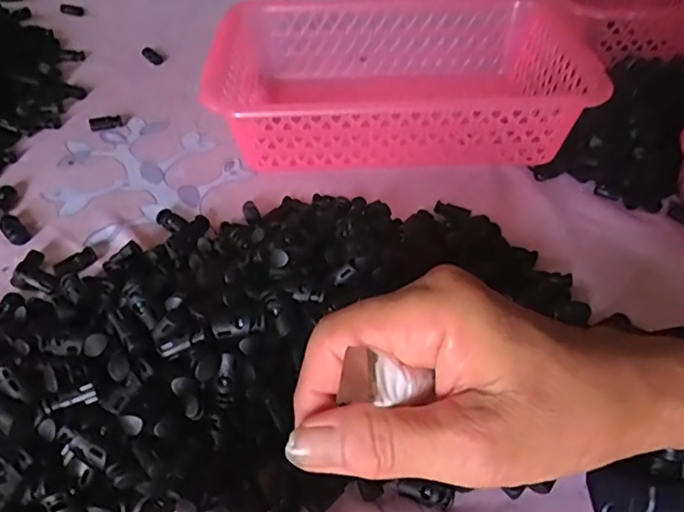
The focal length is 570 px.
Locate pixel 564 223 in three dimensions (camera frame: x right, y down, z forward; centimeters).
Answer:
(17.0, -2.5, 43.8)

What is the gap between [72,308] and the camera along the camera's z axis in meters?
0.318

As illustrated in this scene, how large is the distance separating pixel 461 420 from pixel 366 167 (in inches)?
11.74

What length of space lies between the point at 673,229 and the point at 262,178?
31.7cm

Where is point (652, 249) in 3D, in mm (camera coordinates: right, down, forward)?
(222, -5, 411)

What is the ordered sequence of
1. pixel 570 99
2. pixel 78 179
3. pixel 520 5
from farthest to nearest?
pixel 520 5 → pixel 78 179 → pixel 570 99

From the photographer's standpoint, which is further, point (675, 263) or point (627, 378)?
point (675, 263)

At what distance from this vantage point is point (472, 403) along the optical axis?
0.190 m

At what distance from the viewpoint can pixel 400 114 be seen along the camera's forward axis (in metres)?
0.416

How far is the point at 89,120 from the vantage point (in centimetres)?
49.3

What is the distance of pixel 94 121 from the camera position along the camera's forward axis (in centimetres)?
49.4

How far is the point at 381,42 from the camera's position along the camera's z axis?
1.822 feet

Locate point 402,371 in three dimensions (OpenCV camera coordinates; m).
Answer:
(0.021, 0.041, 0.201)

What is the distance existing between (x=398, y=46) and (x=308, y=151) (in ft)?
0.613

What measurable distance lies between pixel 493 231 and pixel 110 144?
32.7 centimetres

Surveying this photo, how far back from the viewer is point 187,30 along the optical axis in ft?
2.083

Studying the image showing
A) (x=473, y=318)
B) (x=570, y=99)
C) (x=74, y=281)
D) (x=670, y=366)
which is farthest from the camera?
(x=570, y=99)

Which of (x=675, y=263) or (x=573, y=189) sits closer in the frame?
(x=675, y=263)

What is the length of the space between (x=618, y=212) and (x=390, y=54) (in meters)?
0.261

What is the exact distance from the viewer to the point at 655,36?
1.766ft

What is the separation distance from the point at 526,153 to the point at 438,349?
307mm

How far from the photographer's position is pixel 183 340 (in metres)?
0.280

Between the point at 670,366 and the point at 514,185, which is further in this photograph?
the point at 514,185
